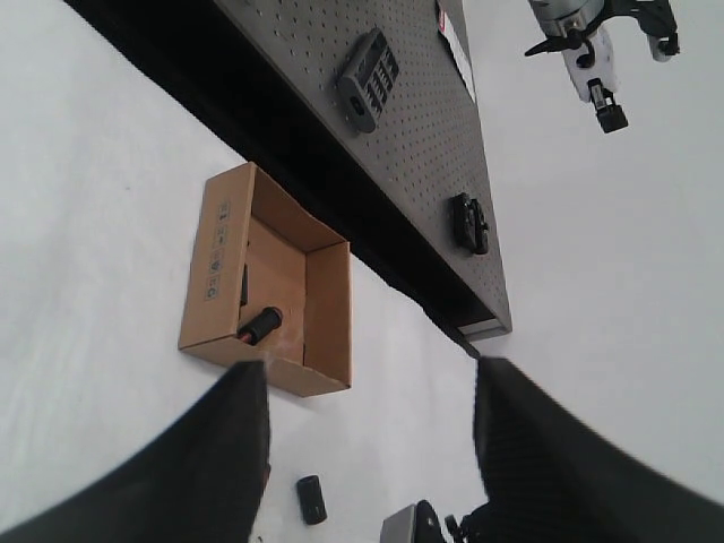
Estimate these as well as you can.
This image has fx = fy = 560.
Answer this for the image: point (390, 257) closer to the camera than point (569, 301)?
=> yes
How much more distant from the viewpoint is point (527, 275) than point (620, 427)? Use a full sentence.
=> The depth gap between point (620, 427) and the farther point (527, 275) is 0.200 metres.
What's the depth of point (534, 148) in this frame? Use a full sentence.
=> Seen from the camera, point (534, 148) lies at a depth of 1.165 metres.
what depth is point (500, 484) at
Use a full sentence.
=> Seen from the camera, point (500, 484) lies at a depth of 0.101 metres.
